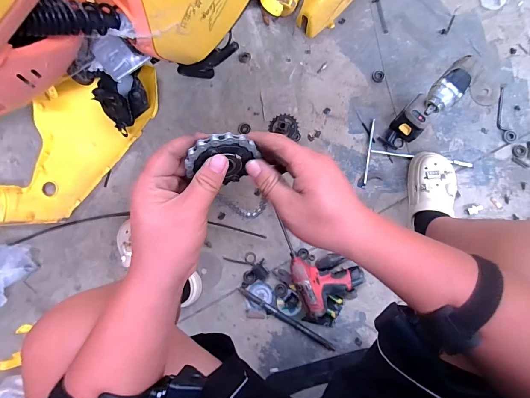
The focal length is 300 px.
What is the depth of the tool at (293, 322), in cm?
80.8
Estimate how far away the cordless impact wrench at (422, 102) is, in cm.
75.4
